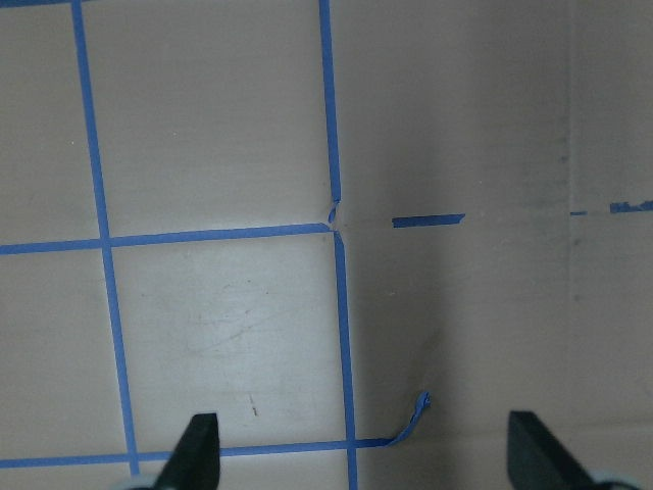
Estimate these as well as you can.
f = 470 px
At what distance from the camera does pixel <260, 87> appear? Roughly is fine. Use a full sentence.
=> Along the camera's viewing axis, pixel <260, 87> is 0.47 m out.
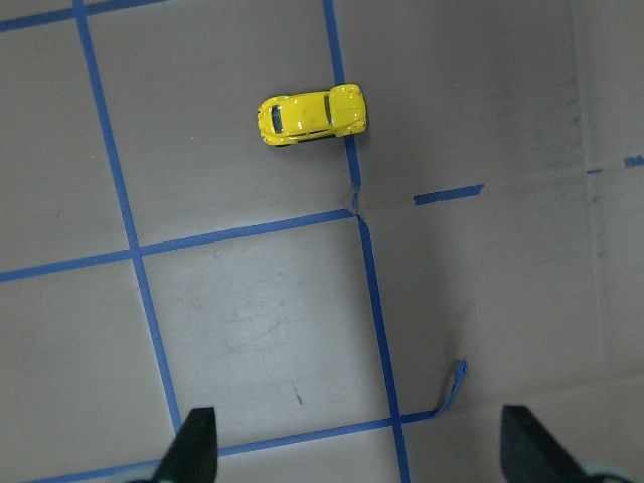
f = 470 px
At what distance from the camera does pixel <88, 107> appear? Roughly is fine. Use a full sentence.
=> Along the camera's viewing axis, pixel <88, 107> is 0.47 m out.
